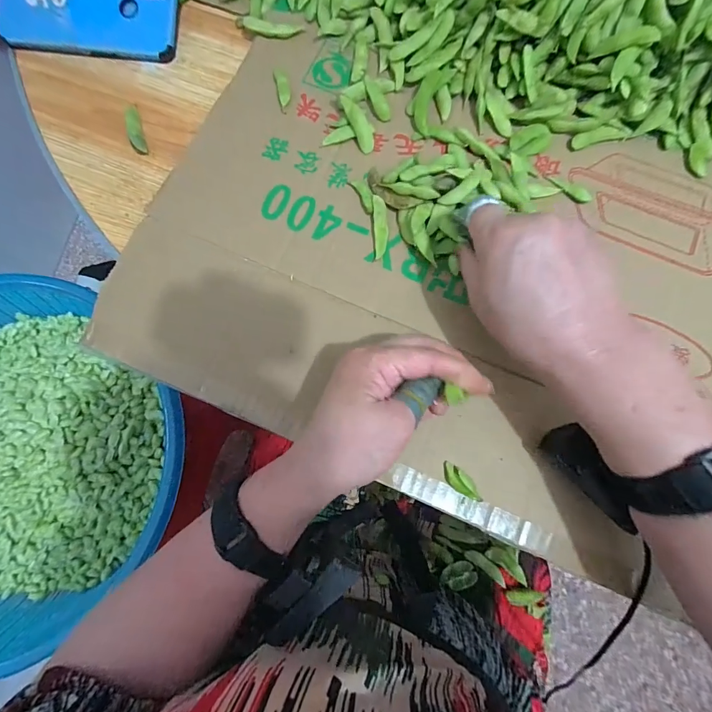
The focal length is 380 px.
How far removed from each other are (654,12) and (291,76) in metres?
0.293

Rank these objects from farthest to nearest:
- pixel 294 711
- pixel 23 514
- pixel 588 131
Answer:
pixel 23 514, pixel 588 131, pixel 294 711

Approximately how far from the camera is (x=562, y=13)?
1.026 ft

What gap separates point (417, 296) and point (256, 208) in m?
0.152

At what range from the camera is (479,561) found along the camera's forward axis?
45.0 centimetres

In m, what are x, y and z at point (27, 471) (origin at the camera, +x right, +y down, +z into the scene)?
(-0.362, 0.125, 0.387)

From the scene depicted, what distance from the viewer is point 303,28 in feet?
1.120

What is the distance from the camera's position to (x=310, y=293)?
30.0 cm

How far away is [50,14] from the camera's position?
315mm

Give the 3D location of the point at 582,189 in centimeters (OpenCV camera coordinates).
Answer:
(18.9, -14.2, 33.4)

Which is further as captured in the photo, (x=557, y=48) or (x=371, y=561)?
(x=371, y=561)

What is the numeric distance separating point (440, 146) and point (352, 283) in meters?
0.152

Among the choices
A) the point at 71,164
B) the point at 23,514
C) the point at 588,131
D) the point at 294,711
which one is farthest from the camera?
the point at 23,514

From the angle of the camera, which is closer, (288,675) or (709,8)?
(288,675)

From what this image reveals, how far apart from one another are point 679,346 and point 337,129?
0.329 m

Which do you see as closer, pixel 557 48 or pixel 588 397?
pixel 588 397

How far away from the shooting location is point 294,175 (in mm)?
319

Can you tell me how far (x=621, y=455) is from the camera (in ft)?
0.705

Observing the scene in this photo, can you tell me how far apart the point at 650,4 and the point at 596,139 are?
0.311ft

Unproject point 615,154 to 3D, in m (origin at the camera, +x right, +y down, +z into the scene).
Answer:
(0.225, -0.178, 0.349)

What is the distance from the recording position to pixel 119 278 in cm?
27.9

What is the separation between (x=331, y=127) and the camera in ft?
1.086

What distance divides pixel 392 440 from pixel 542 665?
1.304ft
